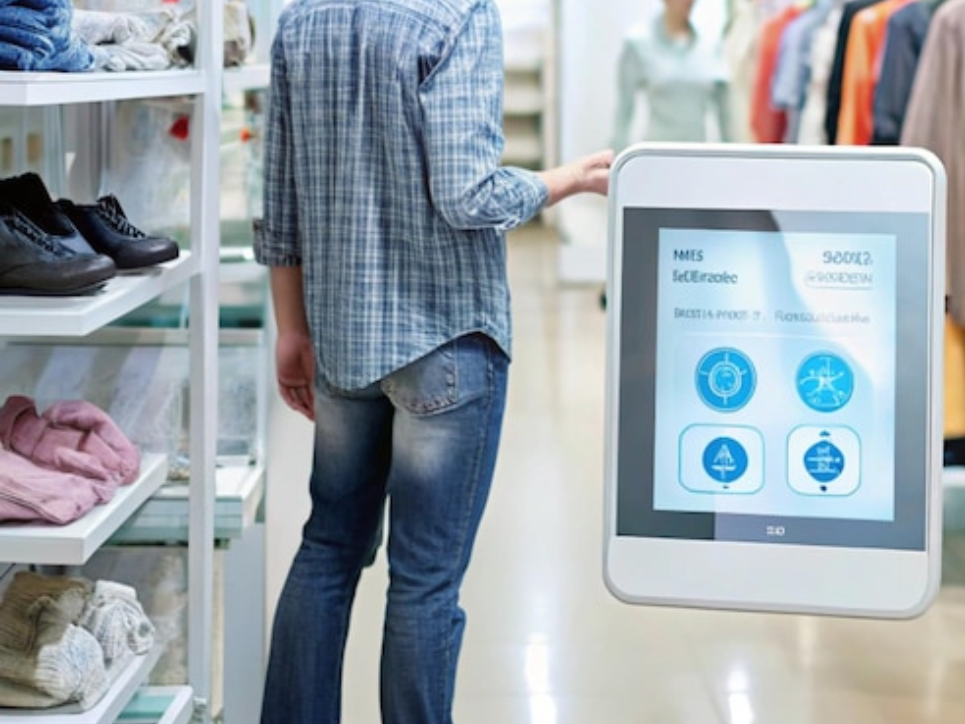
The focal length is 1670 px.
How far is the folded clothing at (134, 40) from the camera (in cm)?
225.1
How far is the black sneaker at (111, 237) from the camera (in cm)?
220.9
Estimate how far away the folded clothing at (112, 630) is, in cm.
223.6
